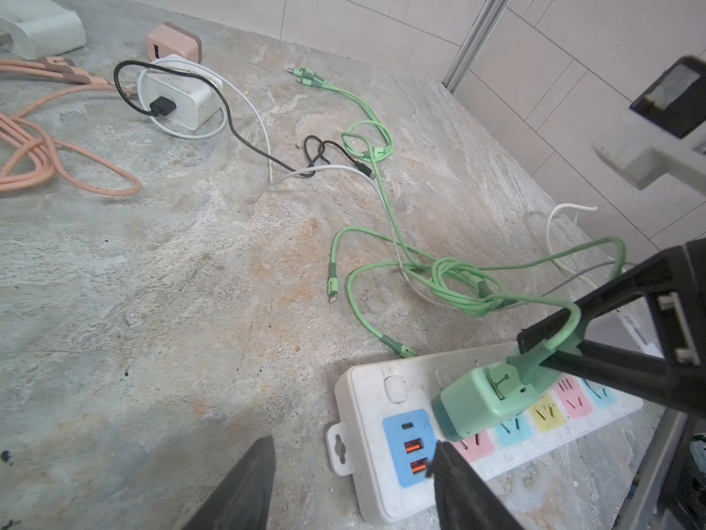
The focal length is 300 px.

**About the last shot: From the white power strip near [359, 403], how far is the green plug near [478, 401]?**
0.068 meters

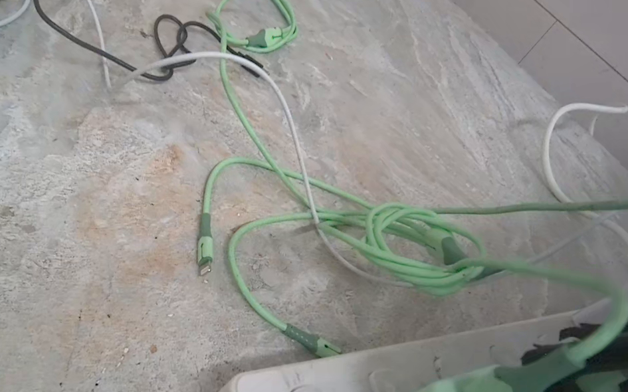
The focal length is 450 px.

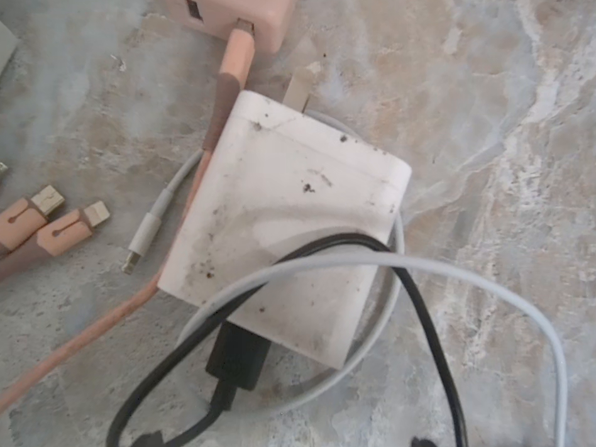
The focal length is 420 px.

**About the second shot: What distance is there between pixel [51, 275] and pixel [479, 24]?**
0.741 meters

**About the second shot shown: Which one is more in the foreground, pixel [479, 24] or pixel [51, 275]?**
pixel [51, 275]

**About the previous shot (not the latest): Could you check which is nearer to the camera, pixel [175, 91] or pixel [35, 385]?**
pixel [35, 385]

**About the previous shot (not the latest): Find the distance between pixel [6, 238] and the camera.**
0.185 meters

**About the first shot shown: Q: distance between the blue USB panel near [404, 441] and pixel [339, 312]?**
0.104 meters

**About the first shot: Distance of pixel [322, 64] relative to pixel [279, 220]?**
0.383 meters

